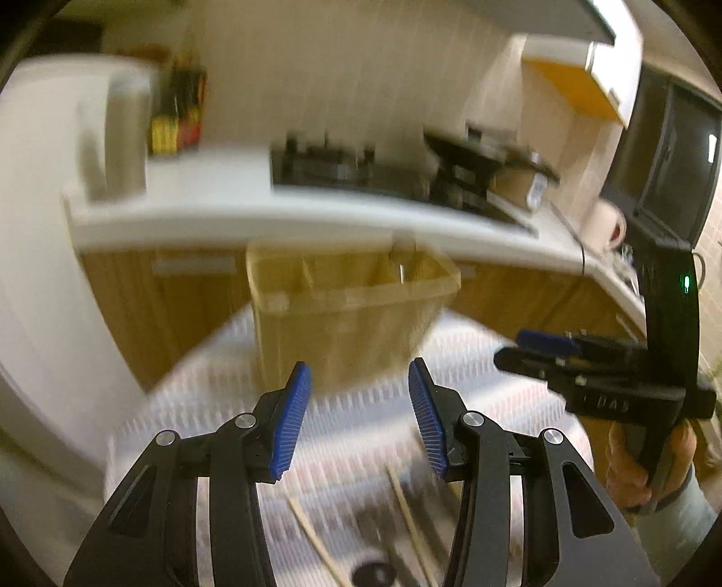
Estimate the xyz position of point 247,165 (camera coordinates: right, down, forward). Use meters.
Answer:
(-0.242, -0.287, 0.511)

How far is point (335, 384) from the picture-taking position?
0.918 ft

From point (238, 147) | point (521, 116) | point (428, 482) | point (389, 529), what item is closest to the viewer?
point (389, 529)

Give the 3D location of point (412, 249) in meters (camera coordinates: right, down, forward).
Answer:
(0.053, -0.052, 0.285)

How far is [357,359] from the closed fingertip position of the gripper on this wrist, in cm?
13.4

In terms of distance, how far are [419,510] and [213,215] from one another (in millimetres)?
419

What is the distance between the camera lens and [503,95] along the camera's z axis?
2.665 ft

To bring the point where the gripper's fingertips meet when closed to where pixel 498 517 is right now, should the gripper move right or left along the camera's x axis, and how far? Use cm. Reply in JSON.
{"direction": "right", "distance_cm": 3.0}

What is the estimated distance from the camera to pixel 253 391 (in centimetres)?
27.1

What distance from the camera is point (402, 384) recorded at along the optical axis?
32.4 cm

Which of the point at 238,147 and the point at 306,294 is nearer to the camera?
the point at 306,294

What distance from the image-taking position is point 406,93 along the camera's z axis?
0.759 meters

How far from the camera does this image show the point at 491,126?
0.912 m

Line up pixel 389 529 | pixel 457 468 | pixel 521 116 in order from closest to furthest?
pixel 457 468, pixel 389 529, pixel 521 116

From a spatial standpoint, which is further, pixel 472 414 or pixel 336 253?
pixel 336 253

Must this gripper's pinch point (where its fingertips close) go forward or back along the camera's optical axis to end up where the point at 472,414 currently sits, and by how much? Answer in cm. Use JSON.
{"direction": "back", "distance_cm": 5.2}

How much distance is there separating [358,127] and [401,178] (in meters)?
0.308

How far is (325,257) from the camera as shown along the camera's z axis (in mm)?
253

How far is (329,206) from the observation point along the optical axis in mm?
408

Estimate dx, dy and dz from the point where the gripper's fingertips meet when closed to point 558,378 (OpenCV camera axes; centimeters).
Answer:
(12.2, 1.4, 0.5)

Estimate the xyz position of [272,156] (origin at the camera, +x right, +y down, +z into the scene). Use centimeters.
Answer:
(-21.4, -34.5, 58.4)

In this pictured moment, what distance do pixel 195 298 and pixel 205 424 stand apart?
0.814ft

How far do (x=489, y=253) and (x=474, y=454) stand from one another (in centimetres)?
54.3

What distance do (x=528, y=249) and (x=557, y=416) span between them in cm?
39.6

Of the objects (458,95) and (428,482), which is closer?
(428,482)

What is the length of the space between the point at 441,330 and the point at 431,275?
5.84 inches

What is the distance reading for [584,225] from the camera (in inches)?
34.41
